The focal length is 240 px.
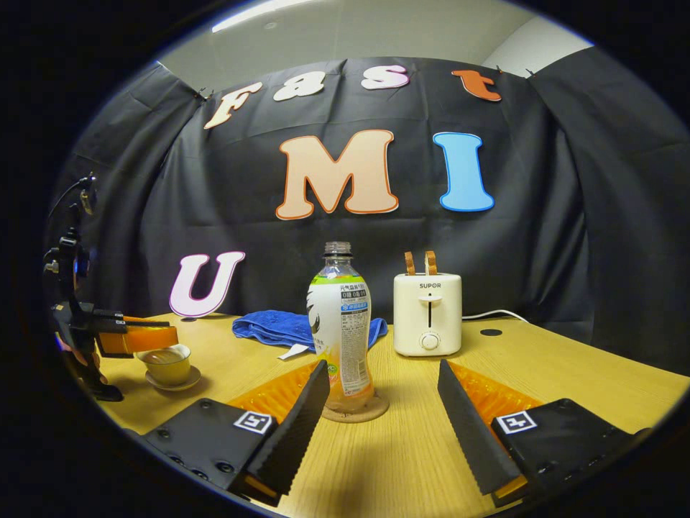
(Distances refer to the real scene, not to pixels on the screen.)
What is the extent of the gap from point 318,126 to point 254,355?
0.824 metres

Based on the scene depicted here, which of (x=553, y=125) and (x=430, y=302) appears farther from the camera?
(x=553, y=125)

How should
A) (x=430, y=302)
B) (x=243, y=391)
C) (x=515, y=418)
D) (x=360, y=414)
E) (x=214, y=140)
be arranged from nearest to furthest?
(x=515, y=418) → (x=360, y=414) → (x=243, y=391) → (x=430, y=302) → (x=214, y=140)

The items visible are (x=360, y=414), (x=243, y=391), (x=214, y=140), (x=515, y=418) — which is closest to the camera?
(x=515, y=418)

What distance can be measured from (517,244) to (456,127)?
1.676 ft

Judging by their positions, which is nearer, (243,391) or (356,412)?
(356,412)

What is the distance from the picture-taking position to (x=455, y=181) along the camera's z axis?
63.2cm

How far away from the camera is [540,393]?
174 mm

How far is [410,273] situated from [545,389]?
0.385m

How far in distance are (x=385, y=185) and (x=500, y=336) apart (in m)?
0.584

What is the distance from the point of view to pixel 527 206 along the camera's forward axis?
1.871 feet

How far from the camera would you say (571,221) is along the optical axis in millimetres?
520

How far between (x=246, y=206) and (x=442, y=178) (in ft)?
2.324

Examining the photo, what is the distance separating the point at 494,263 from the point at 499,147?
473 mm

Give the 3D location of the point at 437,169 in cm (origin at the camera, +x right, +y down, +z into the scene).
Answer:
(28.2, -32.9, 64.4)

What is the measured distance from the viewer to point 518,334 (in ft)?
1.356

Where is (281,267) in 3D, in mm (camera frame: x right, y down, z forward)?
(-230, 35, 809)

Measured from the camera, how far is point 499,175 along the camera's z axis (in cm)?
59.5

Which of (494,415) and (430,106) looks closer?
(494,415)

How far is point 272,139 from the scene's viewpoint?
761 millimetres

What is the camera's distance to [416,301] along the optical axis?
0.414 m

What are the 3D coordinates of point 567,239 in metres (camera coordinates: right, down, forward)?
(0.772, -0.087, 0.530)

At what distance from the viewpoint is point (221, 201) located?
0.856 m
